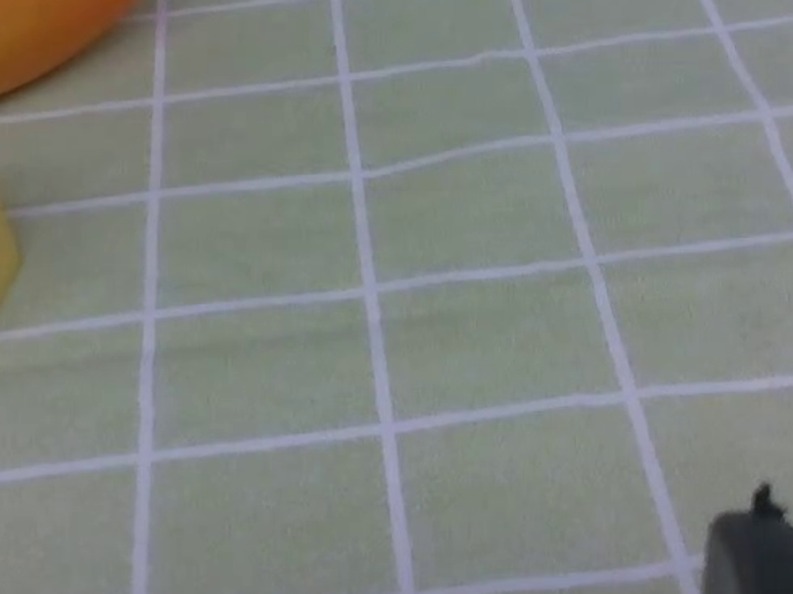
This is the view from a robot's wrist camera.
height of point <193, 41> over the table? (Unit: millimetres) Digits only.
0

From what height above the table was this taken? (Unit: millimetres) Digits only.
216

